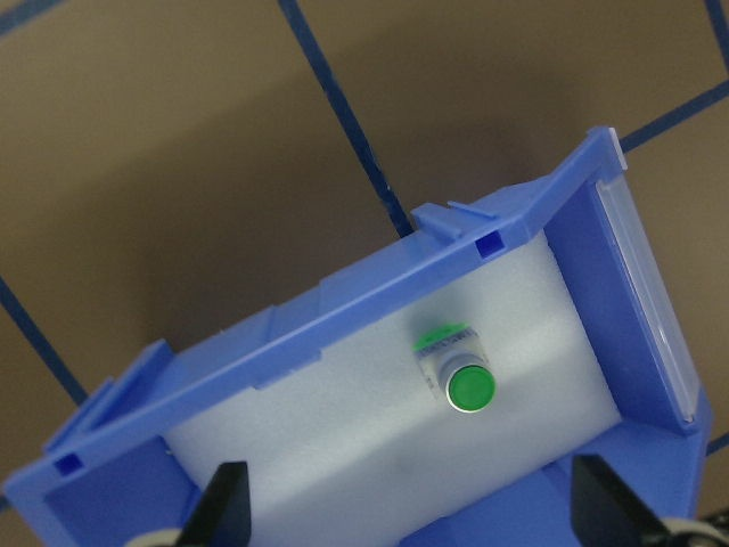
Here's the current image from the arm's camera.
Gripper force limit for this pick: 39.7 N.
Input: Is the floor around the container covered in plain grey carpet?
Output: No, brown tiles with dark lines.
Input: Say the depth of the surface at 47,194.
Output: Roughly 31.8 cm.
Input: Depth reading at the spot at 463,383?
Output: Roughly 31.0 cm.
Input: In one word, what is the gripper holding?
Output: Nothing
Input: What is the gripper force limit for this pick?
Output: 39.7 N
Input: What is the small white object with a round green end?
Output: It looks like a small bottle or container with a green cap.
